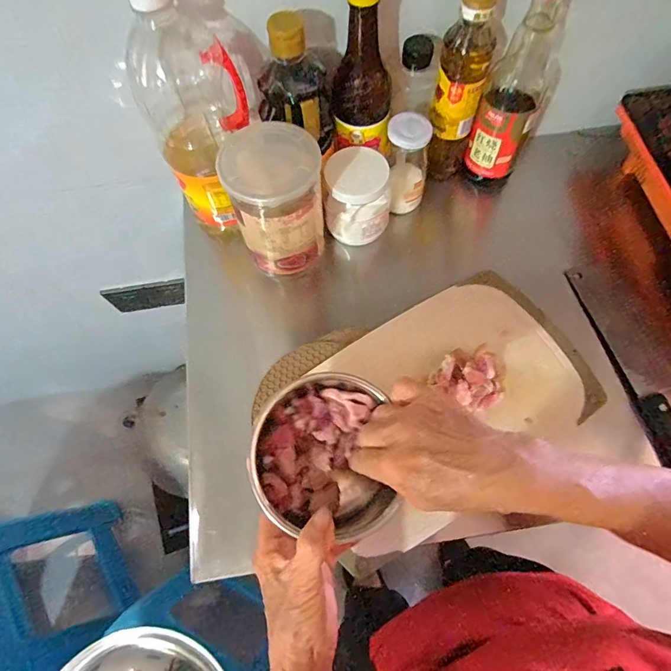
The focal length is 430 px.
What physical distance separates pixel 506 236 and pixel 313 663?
23.56 inches

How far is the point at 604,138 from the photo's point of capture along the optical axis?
0.560 metres

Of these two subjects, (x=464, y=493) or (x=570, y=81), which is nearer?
(x=464, y=493)

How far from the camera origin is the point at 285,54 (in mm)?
404

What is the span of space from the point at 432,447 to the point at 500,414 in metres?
0.202

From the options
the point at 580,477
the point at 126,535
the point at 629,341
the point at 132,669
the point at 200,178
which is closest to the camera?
the point at 580,477

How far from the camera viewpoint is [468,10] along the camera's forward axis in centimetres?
40.9

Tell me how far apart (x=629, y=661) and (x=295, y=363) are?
0.361 m

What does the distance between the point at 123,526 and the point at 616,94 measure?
1389 mm

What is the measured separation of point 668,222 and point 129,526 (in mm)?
1296

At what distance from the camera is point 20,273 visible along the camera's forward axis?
54.00 inches

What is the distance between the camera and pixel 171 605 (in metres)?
0.730

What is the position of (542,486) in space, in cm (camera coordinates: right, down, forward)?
(12.8, 9.3, 26.3)

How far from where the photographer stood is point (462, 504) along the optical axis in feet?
0.899

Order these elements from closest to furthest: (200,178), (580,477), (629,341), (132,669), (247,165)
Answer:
(580,477)
(247,165)
(200,178)
(629,341)
(132,669)

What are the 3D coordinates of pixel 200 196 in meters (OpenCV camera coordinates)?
(-0.161, -0.166, 0.510)

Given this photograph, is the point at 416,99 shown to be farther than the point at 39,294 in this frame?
No

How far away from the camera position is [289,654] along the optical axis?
29.3 cm

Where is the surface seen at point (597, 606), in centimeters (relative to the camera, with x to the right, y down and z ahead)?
(23.3, 24.1, 38.0)

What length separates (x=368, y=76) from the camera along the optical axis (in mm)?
447

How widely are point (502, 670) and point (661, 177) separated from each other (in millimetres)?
534

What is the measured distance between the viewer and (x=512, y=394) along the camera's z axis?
46.2 cm

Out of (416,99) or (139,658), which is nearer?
(416,99)
